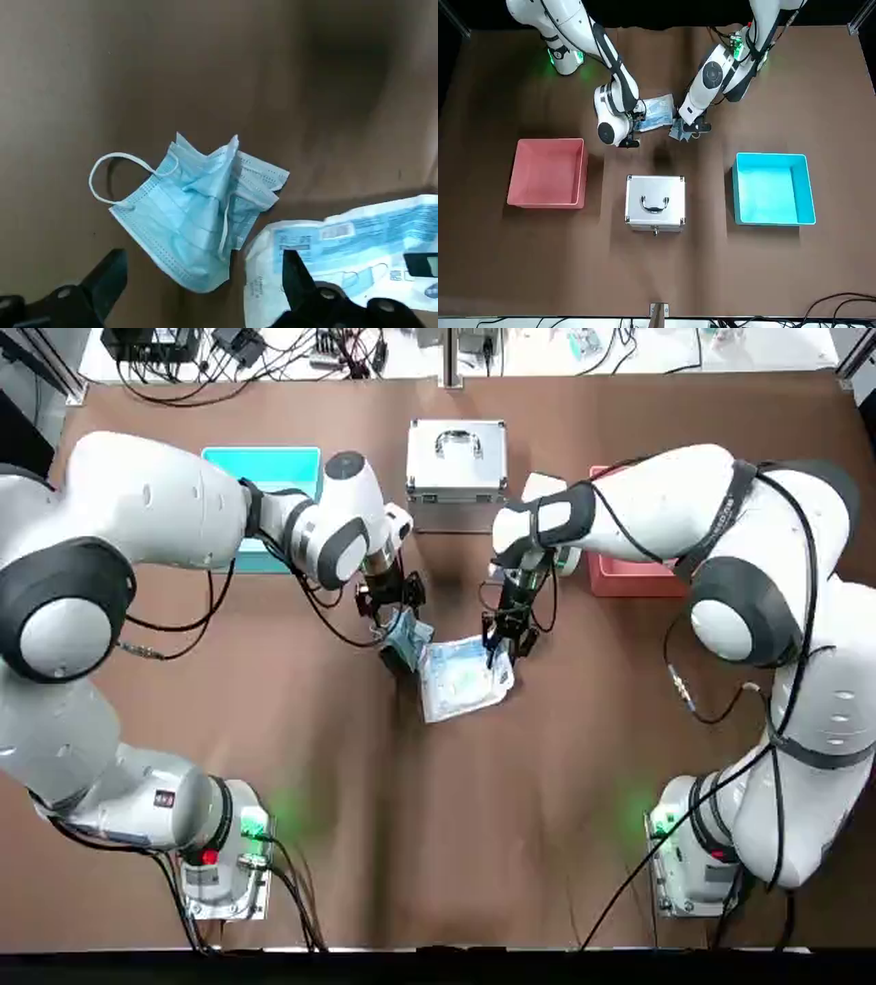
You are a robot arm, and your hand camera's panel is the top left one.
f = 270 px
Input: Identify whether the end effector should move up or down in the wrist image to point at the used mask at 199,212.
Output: up
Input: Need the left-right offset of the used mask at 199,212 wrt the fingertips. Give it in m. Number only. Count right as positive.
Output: -0.007
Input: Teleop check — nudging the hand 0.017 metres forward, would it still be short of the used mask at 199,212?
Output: yes
